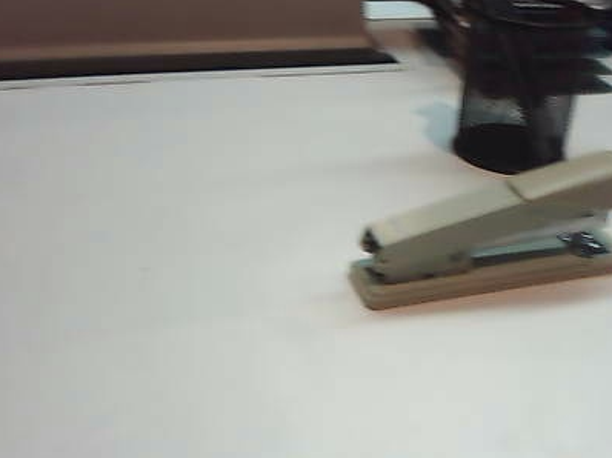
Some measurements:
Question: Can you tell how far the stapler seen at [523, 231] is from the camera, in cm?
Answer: The stapler seen at [523, 231] appears at a camera distance of 35.8 cm.

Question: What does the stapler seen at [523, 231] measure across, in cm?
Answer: A grasp on the stapler seen at [523, 231] requires a jaw opening of about 5.3 cm.

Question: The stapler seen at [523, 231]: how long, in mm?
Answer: Judging from the image, the stapler seen at [523, 231] is about 132 mm long.

